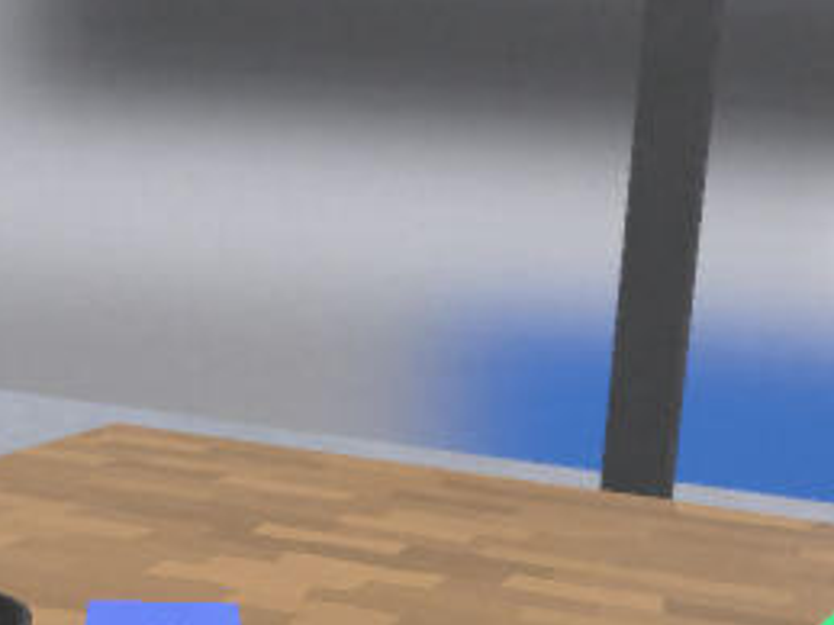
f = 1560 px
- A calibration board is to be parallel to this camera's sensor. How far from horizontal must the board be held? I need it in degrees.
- 84°
